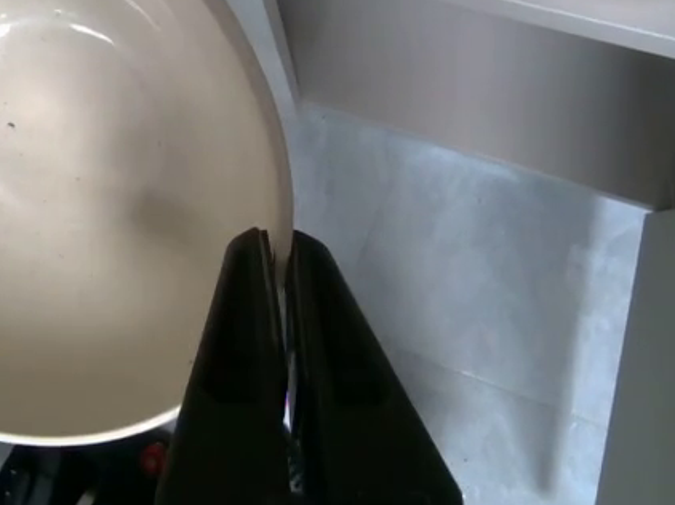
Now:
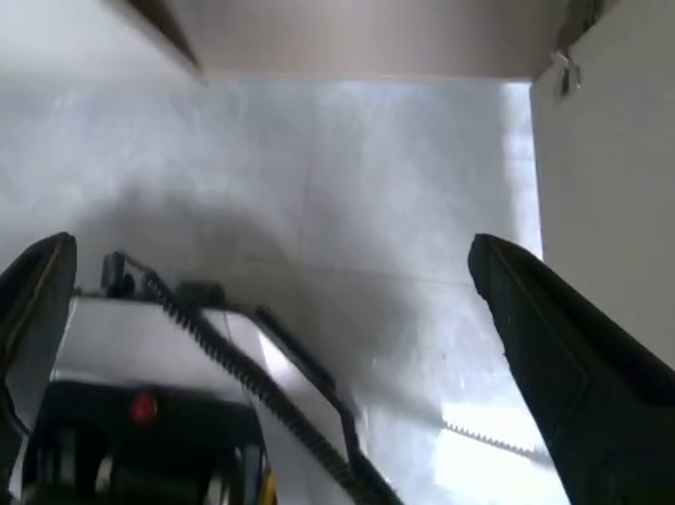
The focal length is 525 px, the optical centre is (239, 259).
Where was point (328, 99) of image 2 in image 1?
[414, 159]
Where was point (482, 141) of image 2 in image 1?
[563, 248]
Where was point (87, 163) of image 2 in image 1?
hidden
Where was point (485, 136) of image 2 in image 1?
[568, 244]
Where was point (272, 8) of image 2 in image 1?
[396, 54]
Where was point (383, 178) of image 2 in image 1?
[449, 258]
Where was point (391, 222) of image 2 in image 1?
[445, 306]
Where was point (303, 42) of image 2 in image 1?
[419, 99]
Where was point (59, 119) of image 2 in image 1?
hidden
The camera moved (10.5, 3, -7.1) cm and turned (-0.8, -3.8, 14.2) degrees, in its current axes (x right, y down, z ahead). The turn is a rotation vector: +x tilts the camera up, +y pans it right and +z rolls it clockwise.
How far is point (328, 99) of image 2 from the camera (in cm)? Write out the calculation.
In image 1: (414, 159)
Lens distortion: small
With the camera's turn undone = (414, 159) rotated by (0.8, 3.8, -14.2) degrees = (422, 104)
Parallax in x = 422 - 328 = 94 px
Pixels from centre = 422 - 239 = 183 px
Depth = (focal length * move right - pixels from centre * move ahead) / parallax = (525 * 10.5 - 183 * (-7.1)) / 94 = (5512.5 - (-1299.3)) / 94 = 6811.8 / 94 = 72.5 cm
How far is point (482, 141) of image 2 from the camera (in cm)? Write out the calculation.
In image 1: (563, 248)
Lens distortion: small
With the camera's turn undone = (563, 248) rotated by (0.8, 3.8, -14.2) degrees = (599, 153)
Parallax in x = 599 - 482 = 117 px
Pixels from centre = 599 - 239 = 360 px
Depth = (focal length * move right - pixels from centre * move ahead) / parallax = (525 * 10.5 - 360 * (-7.1)) / 117 = (5512.5 - (-2556)) / 117 = 8068.5 / 117 = 69.0 cm
